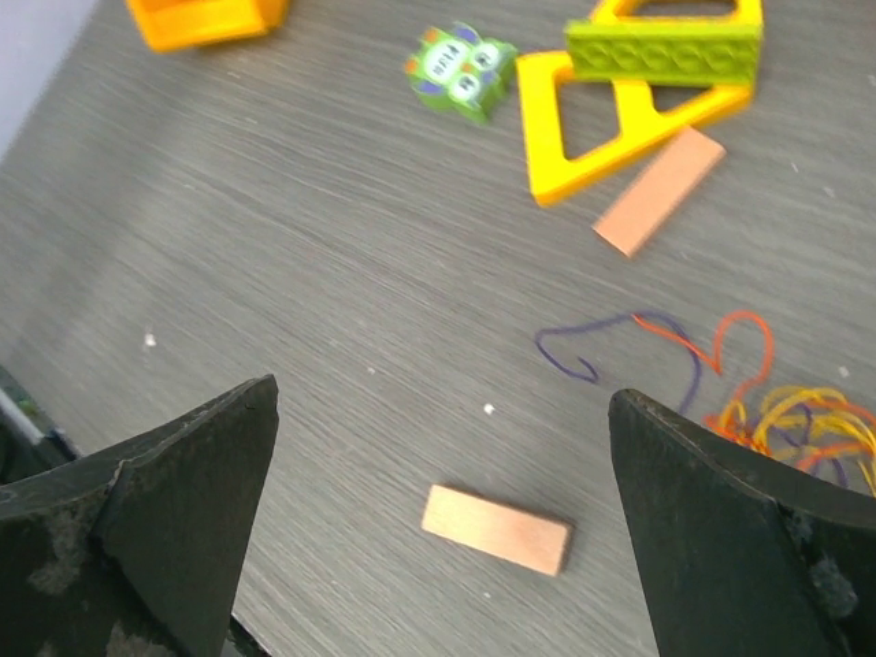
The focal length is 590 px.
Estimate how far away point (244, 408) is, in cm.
12.7
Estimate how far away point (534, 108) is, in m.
0.352
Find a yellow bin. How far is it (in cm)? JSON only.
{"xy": [169, 26], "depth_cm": 47.3}
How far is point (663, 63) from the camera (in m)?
0.311
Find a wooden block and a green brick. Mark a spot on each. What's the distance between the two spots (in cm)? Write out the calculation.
Wooden block: at (498, 530), depth ≈ 30.0 cm
Green brick: at (676, 54), depth ≈ 30.2 cm
Offset across the image ≈ 26.0 cm
Depth offset = 30.2 - 30.0 = 0.2 cm
Distance = √(offset across the image² + depth offset²) = √(26.0² + 0.2²) = 26.0 cm
